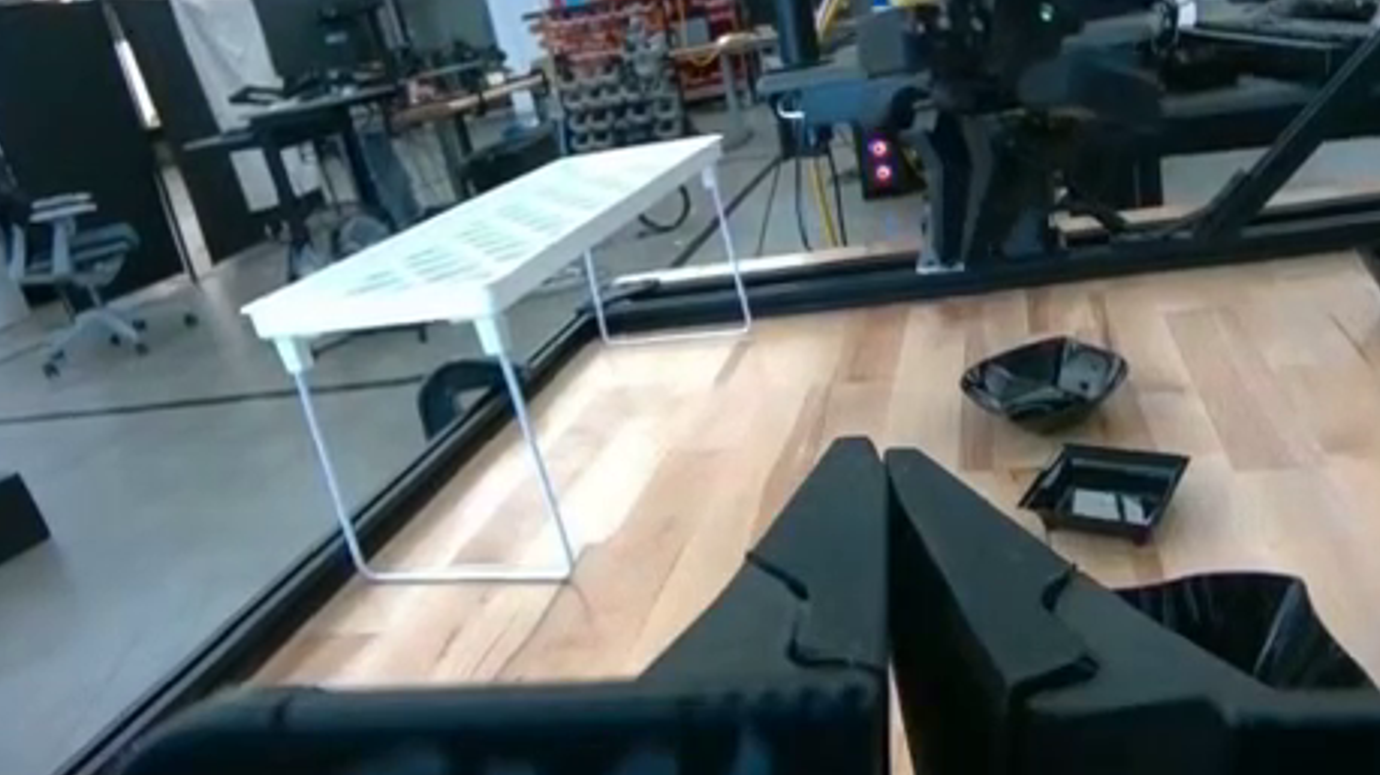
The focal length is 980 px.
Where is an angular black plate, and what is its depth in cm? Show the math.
Pixel: (1107, 487)
Edge pixels: (1039, 476), (1169, 502)
Size in pixels = √((1169 - 1039)² + (502 - 476)²) = 133 px
Real size ≈ 5.6 cm
Distance = focal length × real size / size in pixels = 980 × 5.6 / 133 = 41.3 cm
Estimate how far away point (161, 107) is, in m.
4.393
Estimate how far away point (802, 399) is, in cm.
58.3
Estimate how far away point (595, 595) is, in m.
0.445
